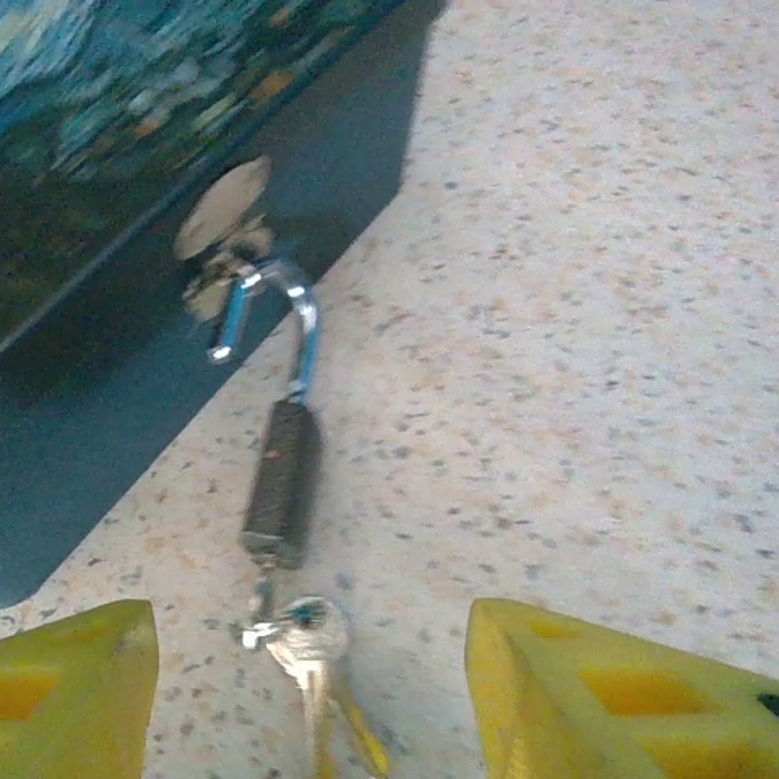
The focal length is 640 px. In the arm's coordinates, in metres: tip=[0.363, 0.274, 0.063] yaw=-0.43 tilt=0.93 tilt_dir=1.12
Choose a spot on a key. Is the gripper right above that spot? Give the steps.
Key: pixel (312, 649)
Spot straight below the gripper: (306, 660)
Gap right in the picture ≈ 0.001 m
Gap up in the picture ≈ 0.002 m
Picture right, in the arm's axes = (cos(yaw), sin(yaw)) = (cos(-0.43), sin(-0.43)) = (0.909, -0.417)
Picture up, in the arm's axes = (-sin(yaw), cos(yaw)) = (0.417, 0.909)
Move = gap right · picture right + gap up · picture up = 0.001 · (0.909, -0.417) + 0.002 · (0.417, 0.909) = (0.002, 0.001) m
New position = tip + move = (0.363, 0.274) + (0.002, 0.001) = (0.365, 0.275) m
Distance to move = √(0.002² + 0.001²) = 0.002 m
Lined up (within 0.02 m)? 0.002 < 0.02, so yes
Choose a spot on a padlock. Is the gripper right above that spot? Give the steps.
Padlock: pixel (276, 482)
Spot straight below the gripper: (306, 660)
Gap right in the picture ≈ -0.006 m
Gap up in the picture ≈ 0.030 m
Picture right, in the arm's axes = (cos(yaw), sin(yaw)) = (cos(-0.43), sin(-0.43)) = (0.909, -0.417)
Picture up, in the arm's axes = (-sin(yaw), cos(yaw)) = (0.417, 0.909)
Move = gap right · picture right + gap up · picture up = -0.006 · (0.909, -0.417) + 0.030 · (0.417, 0.909) = (0.007, 0.030) m
New position = tip + move = (0.363, 0.274) + (0.007, 0.030) = (0.370, 0.304) m
Distance to move = √(0.007² + 0.030²) = 0.031 m
Lined up (within 0.02 m)? 0.031 ≥ 0.02, so no
